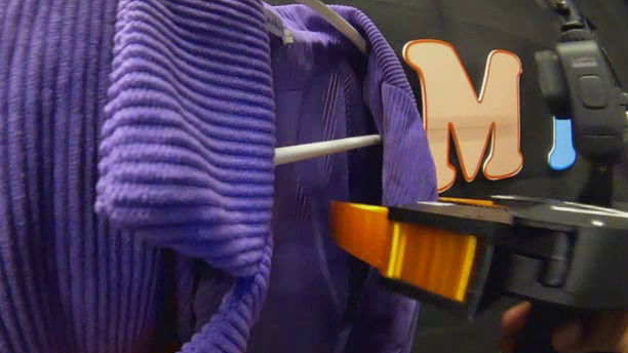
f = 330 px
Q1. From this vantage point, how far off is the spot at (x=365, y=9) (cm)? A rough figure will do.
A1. 48 cm

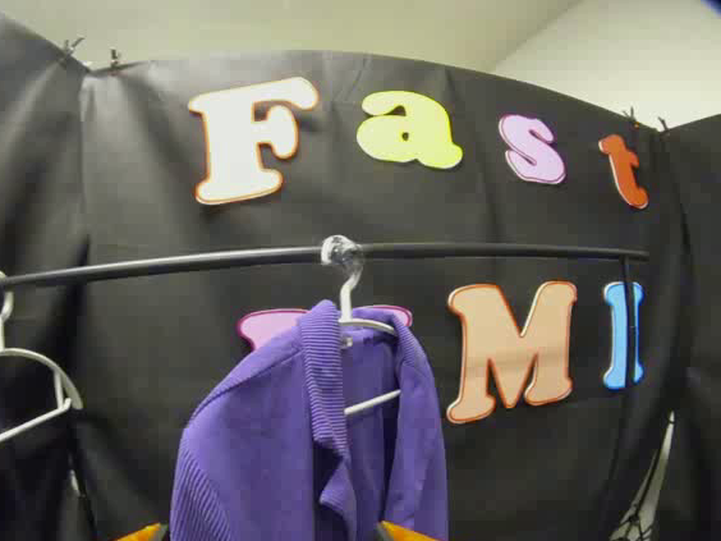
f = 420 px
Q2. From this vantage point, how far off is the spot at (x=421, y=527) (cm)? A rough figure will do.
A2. 39 cm

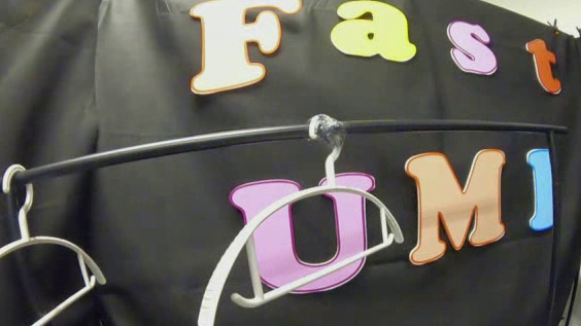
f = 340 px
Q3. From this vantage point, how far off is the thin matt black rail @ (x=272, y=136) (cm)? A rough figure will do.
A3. 34 cm

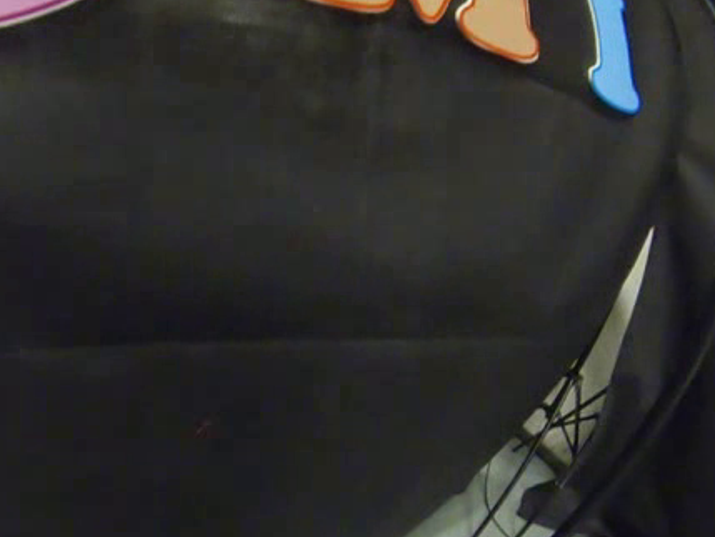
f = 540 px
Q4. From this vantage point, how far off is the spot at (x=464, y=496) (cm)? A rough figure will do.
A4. 115 cm

